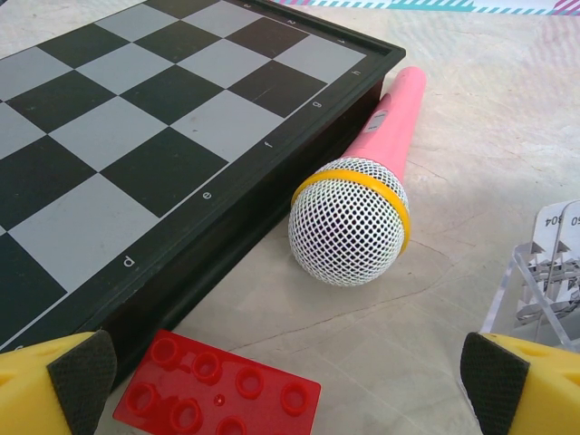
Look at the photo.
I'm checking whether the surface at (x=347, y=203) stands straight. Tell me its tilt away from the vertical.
approximately 68°

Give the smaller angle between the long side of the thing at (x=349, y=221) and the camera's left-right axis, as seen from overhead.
approximately 59°

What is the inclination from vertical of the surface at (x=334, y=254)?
approximately 28°

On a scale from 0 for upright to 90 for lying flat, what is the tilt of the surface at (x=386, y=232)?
approximately 40°

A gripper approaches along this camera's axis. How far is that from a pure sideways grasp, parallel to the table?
approximately 53°

